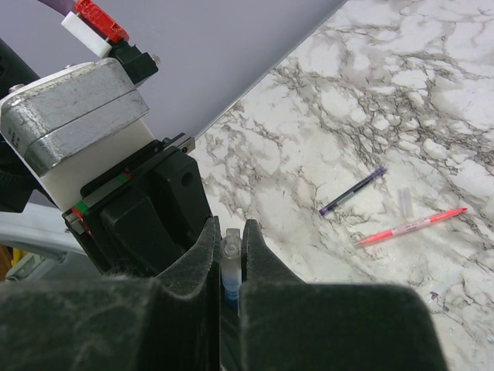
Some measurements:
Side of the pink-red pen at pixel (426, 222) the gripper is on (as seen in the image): left
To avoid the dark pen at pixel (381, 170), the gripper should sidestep left.
